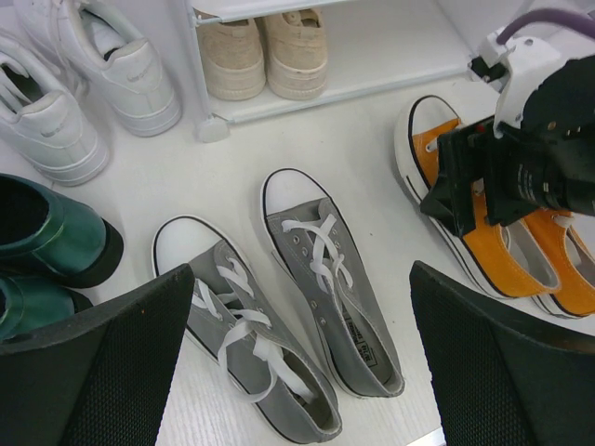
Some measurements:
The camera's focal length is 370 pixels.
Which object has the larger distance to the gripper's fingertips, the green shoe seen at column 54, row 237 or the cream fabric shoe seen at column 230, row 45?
The cream fabric shoe
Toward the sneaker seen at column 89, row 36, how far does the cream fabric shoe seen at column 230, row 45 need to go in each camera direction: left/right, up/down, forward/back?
0.153 meters to the left / 0.006 meters up / 0.011 meters back
